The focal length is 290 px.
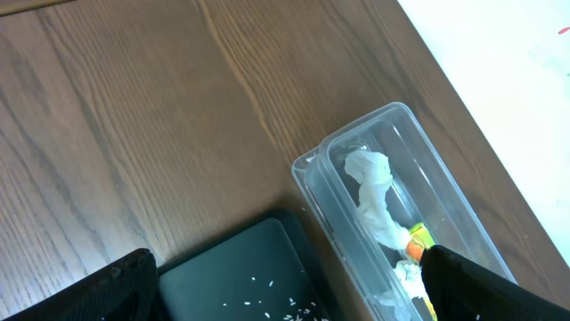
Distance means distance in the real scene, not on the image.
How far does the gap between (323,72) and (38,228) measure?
415mm

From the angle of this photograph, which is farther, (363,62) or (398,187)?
(363,62)

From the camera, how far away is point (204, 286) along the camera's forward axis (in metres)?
0.331

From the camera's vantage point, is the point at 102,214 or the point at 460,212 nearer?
the point at 102,214

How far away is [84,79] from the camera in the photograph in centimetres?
35.8

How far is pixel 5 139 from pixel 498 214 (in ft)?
2.273

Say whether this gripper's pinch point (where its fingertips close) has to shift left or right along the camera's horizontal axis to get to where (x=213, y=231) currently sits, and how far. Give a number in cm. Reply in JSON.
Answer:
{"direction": "left", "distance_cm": 8.9}

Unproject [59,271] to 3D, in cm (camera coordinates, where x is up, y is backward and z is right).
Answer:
(-11.6, -30.2, -24.1)

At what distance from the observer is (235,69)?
1.367ft

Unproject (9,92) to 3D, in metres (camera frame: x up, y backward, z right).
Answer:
(0.080, -0.332, -0.322)

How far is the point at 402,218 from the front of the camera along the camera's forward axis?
42.4 centimetres

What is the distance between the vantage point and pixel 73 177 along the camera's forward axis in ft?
1.073

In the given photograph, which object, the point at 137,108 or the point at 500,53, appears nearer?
the point at 137,108

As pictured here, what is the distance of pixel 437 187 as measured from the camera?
1.429 ft

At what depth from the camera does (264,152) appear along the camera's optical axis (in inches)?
15.58

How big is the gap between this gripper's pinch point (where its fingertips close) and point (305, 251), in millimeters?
290

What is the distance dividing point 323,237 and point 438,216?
0.192 meters

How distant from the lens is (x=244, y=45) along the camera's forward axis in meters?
0.431

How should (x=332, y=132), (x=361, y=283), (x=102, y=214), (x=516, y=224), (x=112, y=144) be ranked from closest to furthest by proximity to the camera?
(x=102, y=214) → (x=112, y=144) → (x=361, y=283) → (x=332, y=132) → (x=516, y=224)

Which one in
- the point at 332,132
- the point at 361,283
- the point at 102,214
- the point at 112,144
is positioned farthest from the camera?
the point at 332,132

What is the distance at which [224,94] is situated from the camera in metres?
0.402

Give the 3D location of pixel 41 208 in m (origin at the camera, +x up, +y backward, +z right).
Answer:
(-0.051, -0.312, -0.268)

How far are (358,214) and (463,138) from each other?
0.913 ft

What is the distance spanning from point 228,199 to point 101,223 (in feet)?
0.472

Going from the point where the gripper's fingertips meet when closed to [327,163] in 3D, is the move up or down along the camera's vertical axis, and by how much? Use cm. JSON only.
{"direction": "up", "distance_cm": 3.1}

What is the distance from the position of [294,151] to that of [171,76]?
0.195 m

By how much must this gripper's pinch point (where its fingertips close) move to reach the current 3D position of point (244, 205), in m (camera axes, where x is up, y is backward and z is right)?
(-0.023, -0.275, -0.054)
